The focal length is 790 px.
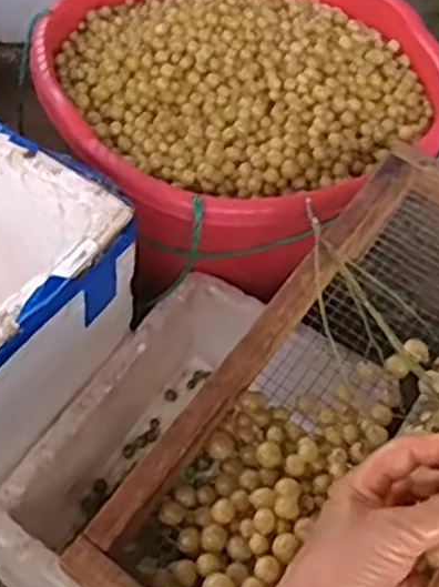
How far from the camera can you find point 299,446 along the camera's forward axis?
22.30 inches

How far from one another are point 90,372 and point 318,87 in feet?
1.339

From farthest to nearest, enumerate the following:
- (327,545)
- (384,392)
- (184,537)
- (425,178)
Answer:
(425,178) > (384,392) > (184,537) > (327,545)

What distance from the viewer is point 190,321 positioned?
841mm

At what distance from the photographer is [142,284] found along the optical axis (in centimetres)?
83.4

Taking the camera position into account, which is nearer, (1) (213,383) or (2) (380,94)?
(1) (213,383)

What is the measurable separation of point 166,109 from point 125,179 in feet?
0.445

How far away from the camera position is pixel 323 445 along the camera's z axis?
578 mm

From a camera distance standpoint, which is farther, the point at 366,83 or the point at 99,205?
the point at 366,83

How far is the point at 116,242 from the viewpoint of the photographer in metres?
0.659

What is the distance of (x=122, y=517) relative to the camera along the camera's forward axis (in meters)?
0.512

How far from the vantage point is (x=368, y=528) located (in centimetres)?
41.1

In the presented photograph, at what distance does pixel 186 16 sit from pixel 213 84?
0.109 metres

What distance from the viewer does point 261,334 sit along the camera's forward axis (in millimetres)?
594

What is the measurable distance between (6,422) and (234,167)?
1.139 feet

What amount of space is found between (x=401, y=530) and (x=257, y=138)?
1.697ft

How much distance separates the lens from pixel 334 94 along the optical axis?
34.78 inches

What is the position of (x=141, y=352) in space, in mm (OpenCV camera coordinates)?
(-79, 58, 796)

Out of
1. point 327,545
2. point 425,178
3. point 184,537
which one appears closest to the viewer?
point 327,545

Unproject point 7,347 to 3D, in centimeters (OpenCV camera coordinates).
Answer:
(-16.0, 4.0, 59.5)

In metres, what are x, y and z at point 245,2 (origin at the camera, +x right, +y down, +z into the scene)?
(0.032, -0.356, 0.939)

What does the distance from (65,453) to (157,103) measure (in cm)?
38.1
